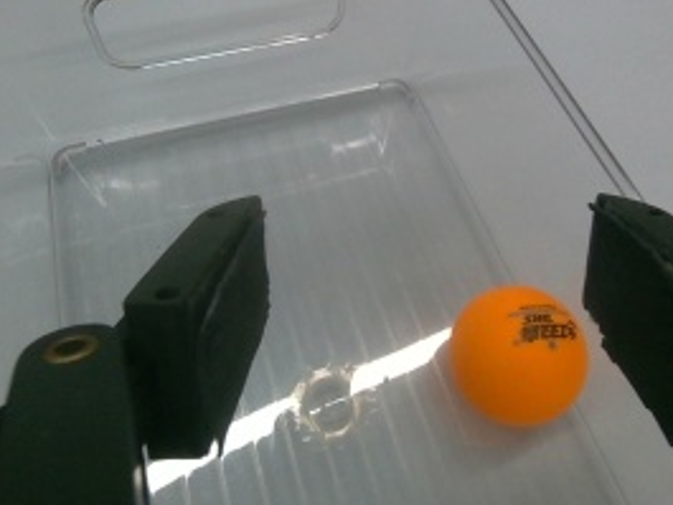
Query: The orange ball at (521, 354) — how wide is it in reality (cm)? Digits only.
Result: 3.8
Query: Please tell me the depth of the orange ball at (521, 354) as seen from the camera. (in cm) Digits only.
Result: 14.9
